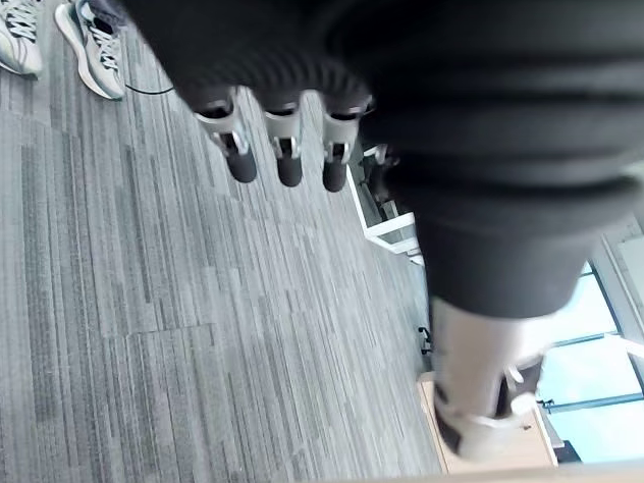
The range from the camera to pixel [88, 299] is 63.0 centimeters.
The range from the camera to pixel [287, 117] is 12.1 centimeters.
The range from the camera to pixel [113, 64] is 82.0 centimeters.
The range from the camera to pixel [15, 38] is 64.0 centimeters.
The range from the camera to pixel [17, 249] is 55.9 centimeters.
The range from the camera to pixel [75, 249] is 64.3 centimeters.
